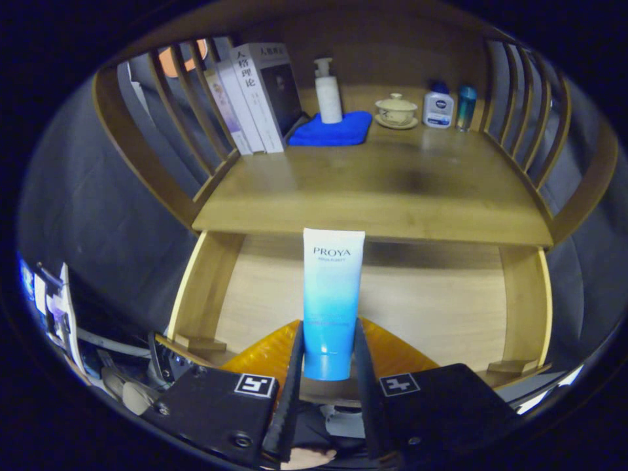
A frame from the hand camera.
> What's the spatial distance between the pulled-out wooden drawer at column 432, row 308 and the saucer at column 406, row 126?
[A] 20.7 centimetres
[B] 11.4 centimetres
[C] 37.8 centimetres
C
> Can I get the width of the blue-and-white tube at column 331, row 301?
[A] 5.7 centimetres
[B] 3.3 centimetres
B
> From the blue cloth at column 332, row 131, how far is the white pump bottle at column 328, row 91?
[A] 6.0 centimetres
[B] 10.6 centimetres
B
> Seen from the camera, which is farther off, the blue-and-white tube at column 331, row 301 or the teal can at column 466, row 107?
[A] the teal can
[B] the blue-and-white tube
A
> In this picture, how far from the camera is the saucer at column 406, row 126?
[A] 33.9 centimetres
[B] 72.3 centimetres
A
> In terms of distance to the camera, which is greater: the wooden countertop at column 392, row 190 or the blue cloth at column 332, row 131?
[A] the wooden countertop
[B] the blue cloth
B
